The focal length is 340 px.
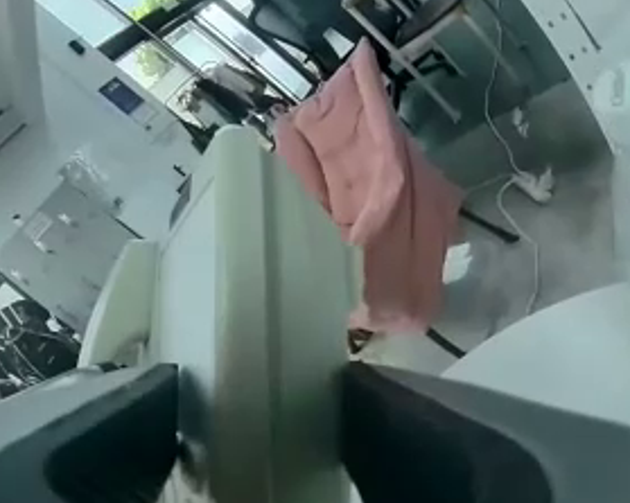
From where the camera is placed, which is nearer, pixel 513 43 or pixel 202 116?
pixel 513 43

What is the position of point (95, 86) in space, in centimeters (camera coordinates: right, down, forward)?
(-239.7, -178.6, 297.2)

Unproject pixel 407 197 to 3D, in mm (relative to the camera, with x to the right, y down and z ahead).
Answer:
(246, -138, 892)

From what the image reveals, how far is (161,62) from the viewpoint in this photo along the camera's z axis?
3.782 meters

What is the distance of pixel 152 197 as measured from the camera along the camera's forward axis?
9.898 ft

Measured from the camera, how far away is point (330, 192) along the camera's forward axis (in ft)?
4.443

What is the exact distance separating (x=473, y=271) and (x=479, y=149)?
481 mm

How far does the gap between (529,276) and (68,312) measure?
2.833 m

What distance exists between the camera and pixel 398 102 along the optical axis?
191.3 centimetres

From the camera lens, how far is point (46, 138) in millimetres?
2593

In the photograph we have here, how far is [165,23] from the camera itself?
392.3cm

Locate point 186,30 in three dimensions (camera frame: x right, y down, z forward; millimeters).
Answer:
(-1862, -3307, 4172)

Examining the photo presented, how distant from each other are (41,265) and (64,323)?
492mm

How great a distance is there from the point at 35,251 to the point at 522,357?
9.657 feet

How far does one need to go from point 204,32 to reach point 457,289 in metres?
5.131

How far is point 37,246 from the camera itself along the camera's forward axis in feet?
6.955

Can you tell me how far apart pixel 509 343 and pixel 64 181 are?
10.110 feet

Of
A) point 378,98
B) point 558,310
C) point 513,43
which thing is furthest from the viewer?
point 513,43

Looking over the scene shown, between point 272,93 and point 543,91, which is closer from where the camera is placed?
point 543,91

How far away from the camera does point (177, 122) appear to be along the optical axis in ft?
11.497

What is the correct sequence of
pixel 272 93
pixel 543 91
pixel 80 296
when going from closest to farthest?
pixel 543 91 → pixel 80 296 → pixel 272 93

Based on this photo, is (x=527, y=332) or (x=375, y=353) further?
(x=375, y=353)

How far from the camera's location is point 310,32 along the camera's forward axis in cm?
152.4
